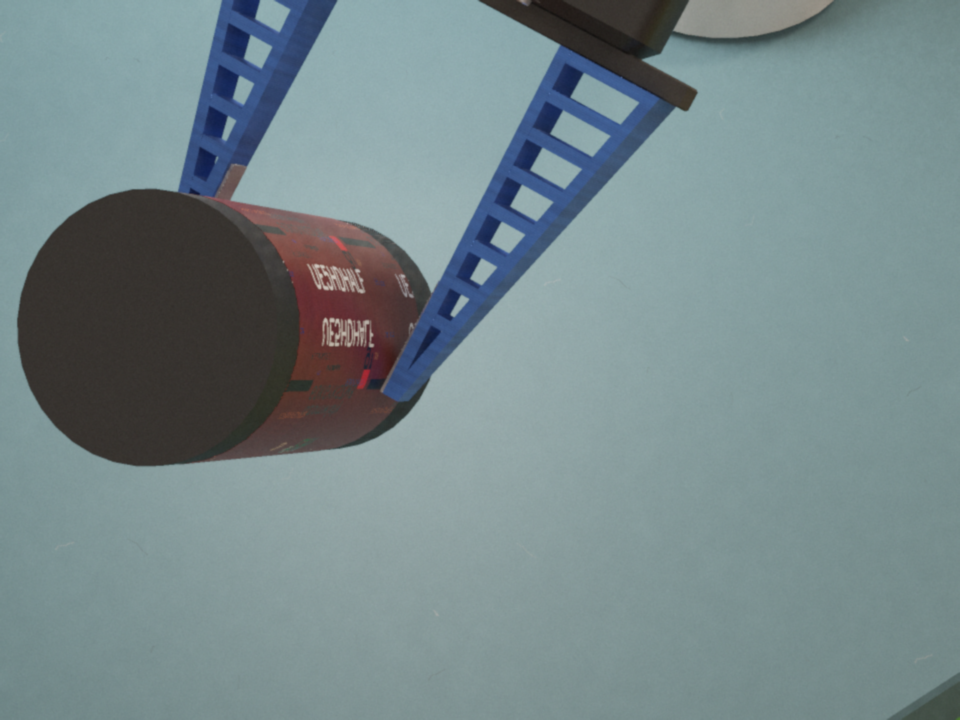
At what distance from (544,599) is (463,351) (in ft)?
0.39

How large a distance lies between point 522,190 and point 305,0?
0.43 metres

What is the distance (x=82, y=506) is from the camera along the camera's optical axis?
98.2cm

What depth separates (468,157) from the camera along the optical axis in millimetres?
1095

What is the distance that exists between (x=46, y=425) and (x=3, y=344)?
0.149ft

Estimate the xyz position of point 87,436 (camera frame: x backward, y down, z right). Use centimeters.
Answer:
(-58.6, 1.7, -8.5)

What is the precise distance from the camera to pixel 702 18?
44.34 inches

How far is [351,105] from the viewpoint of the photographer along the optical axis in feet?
3.66

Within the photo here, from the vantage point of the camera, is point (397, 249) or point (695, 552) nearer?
point (397, 249)

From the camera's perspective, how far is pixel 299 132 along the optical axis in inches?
43.56

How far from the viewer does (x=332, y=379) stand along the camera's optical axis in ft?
2.03

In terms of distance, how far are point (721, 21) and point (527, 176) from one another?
1.631 ft

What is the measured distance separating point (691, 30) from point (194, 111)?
0.21 m

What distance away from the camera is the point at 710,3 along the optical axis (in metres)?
1.12

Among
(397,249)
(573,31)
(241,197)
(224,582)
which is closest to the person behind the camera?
(573,31)

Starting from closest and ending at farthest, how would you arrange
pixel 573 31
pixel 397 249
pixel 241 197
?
pixel 573 31, pixel 397 249, pixel 241 197

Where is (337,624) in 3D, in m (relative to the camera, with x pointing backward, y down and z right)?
(-0.946, 0.093, -0.050)

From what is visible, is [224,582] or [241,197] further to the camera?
[241,197]

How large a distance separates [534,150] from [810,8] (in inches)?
19.81

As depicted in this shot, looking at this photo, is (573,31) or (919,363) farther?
(919,363)

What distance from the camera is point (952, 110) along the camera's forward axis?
110.8 centimetres

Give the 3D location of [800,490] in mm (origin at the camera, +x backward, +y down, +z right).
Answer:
(-981, 48, 117)

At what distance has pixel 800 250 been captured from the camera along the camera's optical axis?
1.06 m
